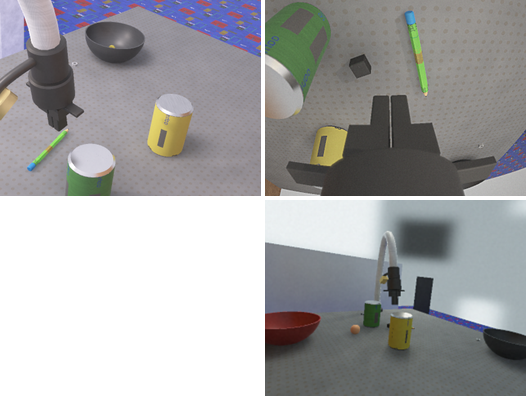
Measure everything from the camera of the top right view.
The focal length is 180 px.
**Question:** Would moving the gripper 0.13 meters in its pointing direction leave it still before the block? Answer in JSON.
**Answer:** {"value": false}

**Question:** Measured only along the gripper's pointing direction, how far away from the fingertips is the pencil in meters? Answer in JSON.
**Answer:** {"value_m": 0.090}

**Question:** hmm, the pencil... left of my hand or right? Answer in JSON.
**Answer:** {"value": "right"}

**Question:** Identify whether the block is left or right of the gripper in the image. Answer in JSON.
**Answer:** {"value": "left"}

